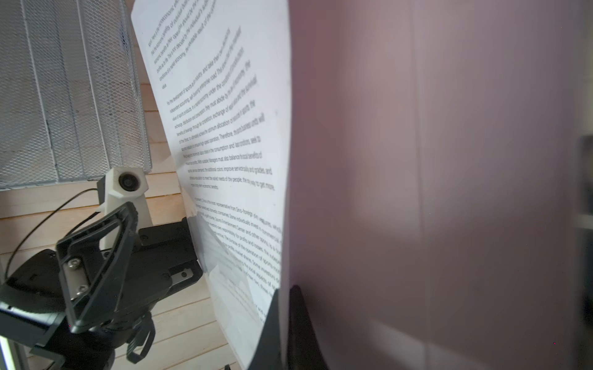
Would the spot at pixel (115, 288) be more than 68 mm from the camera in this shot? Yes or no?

Yes

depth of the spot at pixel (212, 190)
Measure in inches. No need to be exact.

Roughly 6 in

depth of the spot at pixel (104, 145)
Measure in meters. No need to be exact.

Roughly 0.36 m

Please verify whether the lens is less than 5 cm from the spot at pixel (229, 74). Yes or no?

No

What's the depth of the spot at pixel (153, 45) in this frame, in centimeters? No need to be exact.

Roughly 15 cm

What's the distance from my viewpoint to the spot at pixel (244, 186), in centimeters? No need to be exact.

Roughly 11 cm

